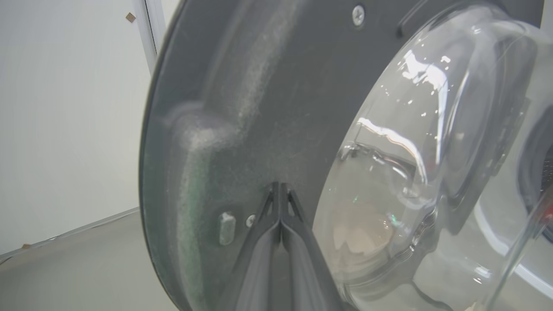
Input: Depth of the spot at pixel (122,277) from the viewer in mm? Number only.
Output: 548
Input: Work out how far the spot at pixel (122,277) is from the spot at pixel (96,256). In mm, please. Number only.
Output: 113
Input: please estimate depth for the spot at pixel (96,256)
In mm, please. Number only.
Output: 577
Input: For this image, determine the depth of the spot at pixel (91,250). In mm, please. Number only.
Output: 587
